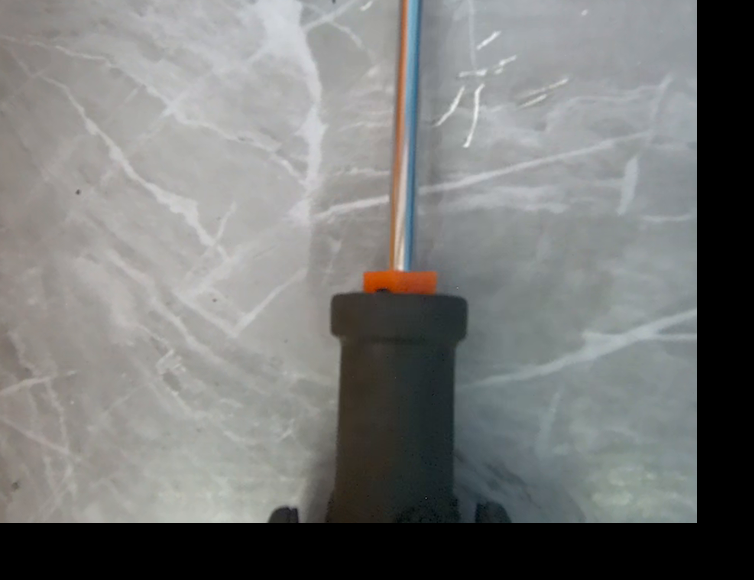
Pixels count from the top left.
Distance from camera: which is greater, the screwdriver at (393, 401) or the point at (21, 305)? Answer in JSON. {"estimate": "point at (21, 305)"}
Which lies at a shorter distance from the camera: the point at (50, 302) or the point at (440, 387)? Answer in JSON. {"estimate": "point at (440, 387)"}
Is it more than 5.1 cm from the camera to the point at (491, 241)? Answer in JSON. {"estimate": true}
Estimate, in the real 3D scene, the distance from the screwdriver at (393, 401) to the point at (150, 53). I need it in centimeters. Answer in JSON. {"estimate_cm": 9.2}
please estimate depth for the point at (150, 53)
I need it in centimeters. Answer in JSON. {"estimate_cm": 12.2}
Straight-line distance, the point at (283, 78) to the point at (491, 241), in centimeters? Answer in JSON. {"estimate_cm": 5.7}
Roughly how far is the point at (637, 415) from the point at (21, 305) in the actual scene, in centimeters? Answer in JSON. {"estimate_cm": 13.2}
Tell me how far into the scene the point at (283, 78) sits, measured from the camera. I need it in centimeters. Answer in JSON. {"estimate_cm": 11.5}
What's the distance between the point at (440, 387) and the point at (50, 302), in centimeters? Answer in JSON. {"estimate_cm": 8.8}
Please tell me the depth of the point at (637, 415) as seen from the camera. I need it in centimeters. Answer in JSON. {"estimate_cm": 9.6}
